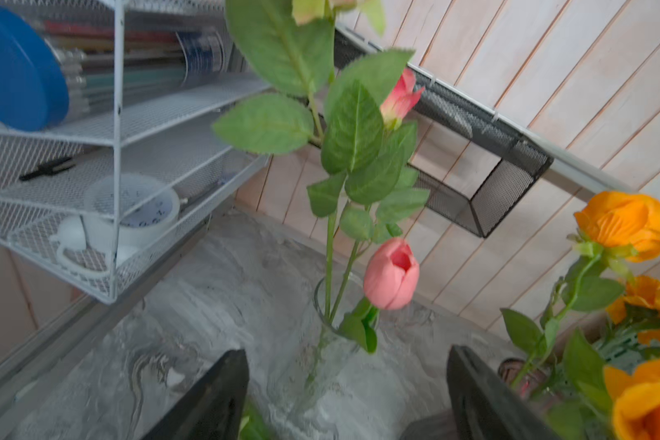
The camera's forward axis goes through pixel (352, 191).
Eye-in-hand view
Output the position of the marble minus the position of the fingertips, along camera axes x right, y down, z forward, in inches.

(-7.5, 4.0, 13.9)

Vector, fingertips to the pink bud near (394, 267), camera axes x right, y down, z forward, inches.

(1.1, -0.5, 2.9)

